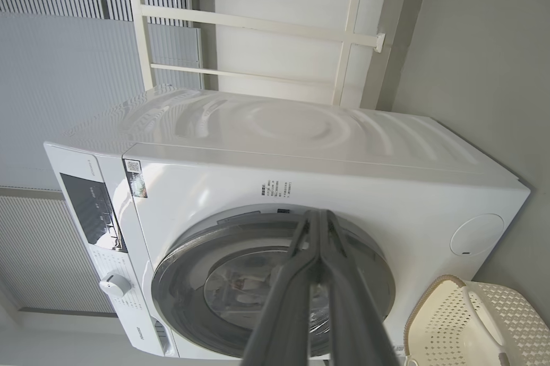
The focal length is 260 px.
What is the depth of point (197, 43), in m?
1.011
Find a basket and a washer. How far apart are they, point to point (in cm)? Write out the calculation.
Basket: at (494, 320), depth ≈ 35.4 cm
Washer: at (195, 171), depth ≈ 36.6 cm
Offset across the image ≈ 47.7 cm
Depth offset = 36.6 − 35.4 = 1.2 cm
Straight-line distance = √(offset across the image² + depth offset²) = √(47.7² + 1.2²) = 47.7 cm
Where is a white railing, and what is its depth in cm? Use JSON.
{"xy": [145, 11], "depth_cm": 85.5}
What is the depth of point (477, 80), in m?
0.597
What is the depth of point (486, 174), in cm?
44.3
